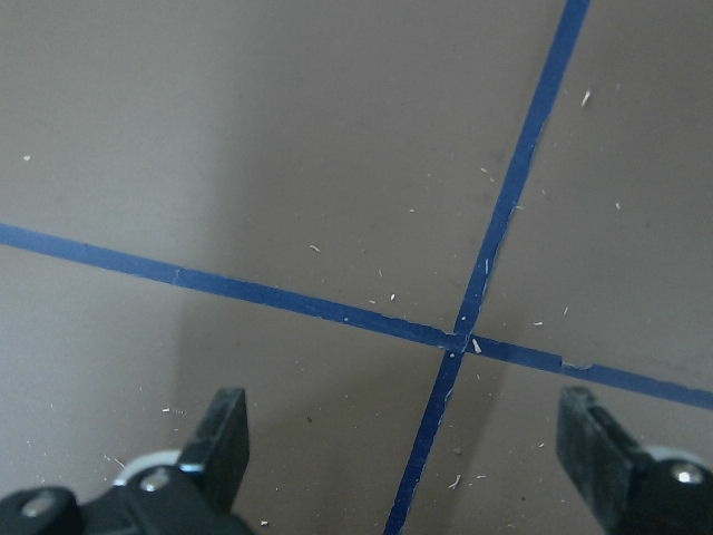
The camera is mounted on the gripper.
> Judge whether the spot at (x=163, y=479) lies more than 20 cm away from the camera.
A) Yes
B) No
B)
> What distance is the spot at (x=377, y=115) from the camera at?
A) 4.8 cm
B) 22.8 cm
C) 2.2 cm
D) 10.5 cm
B)
> depth of the spot at (x=269, y=35)
A) 45.6 cm
B) 198.5 cm
C) 95.1 cm
D) 21.9 cm
D)
> Distance of the spot at (x=98, y=26) from camera < 50 cm?
A) Yes
B) No
A)
